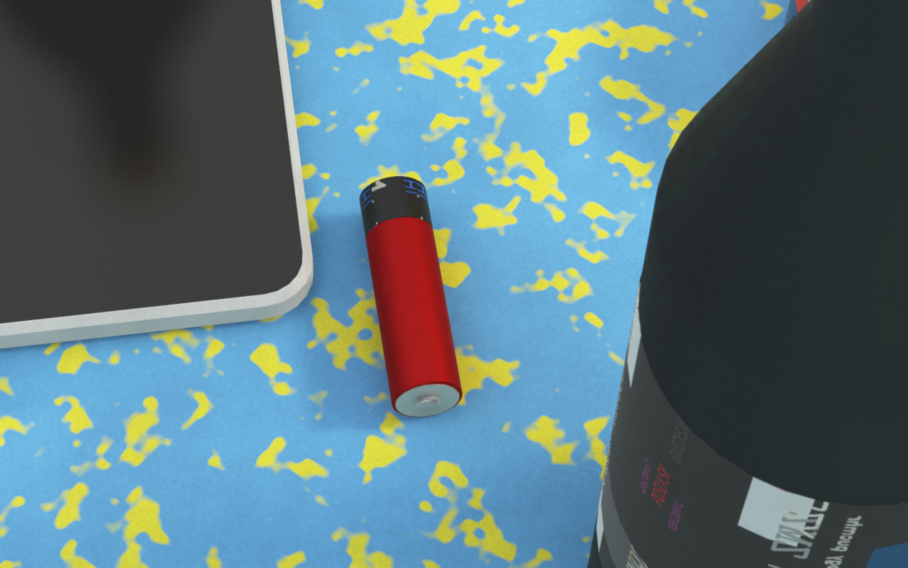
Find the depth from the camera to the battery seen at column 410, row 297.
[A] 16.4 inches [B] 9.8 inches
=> A
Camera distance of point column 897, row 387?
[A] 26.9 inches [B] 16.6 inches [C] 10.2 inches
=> C
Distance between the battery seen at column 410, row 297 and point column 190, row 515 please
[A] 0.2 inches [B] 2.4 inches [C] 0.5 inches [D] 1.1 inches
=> B
